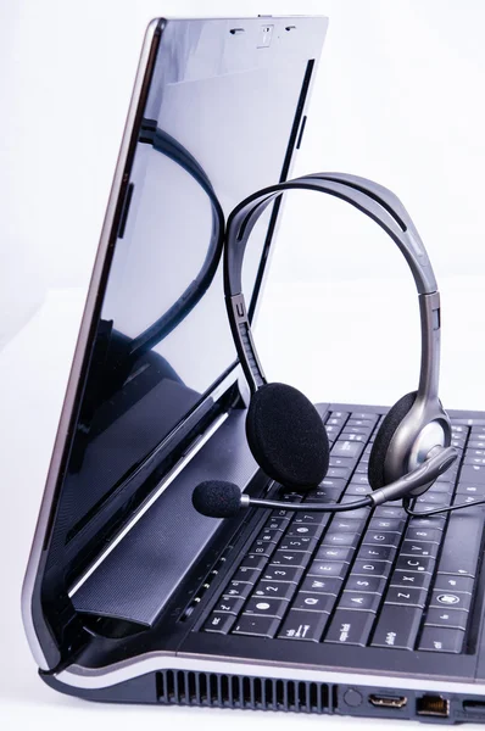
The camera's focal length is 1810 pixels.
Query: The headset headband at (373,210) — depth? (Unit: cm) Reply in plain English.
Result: Looking through the camera, the headset headband at (373,210) is about 92.9 centimeters away.
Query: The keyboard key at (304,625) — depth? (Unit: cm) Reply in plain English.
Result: Looking through the camera, the keyboard key at (304,625) is about 85.6 centimeters away.
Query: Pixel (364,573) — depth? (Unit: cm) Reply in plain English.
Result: Looking through the camera, pixel (364,573) is about 91.0 centimeters away.
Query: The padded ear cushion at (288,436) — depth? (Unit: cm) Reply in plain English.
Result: Looking through the camera, the padded ear cushion at (288,436) is about 100.9 centimeters away.
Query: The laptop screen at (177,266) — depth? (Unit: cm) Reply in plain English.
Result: Looking through the camera, the laptop screen at (177,266) is about 97.4 centimeters away.
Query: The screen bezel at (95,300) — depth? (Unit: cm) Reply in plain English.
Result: Looking through the camera, the screen bezel at (95,300) is about 81.7 centimeters away.
